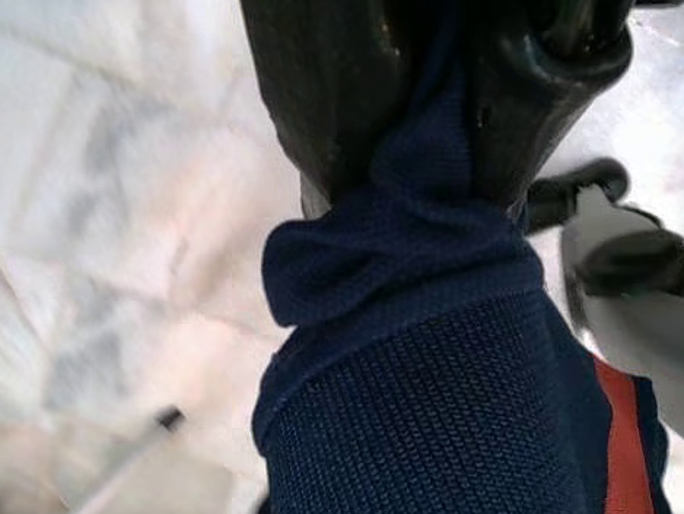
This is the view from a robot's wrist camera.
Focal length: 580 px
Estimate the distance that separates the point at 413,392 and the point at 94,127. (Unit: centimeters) About 79.1 cm.
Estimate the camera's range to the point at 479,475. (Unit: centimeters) Approximately 6.8 cm.
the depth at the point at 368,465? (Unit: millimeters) Somewhere near 70 mm.
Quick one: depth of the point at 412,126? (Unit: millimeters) It's about 64 mm away.
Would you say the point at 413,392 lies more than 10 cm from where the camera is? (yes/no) no
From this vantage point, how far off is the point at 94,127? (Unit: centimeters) 76.9 cm, roughly.
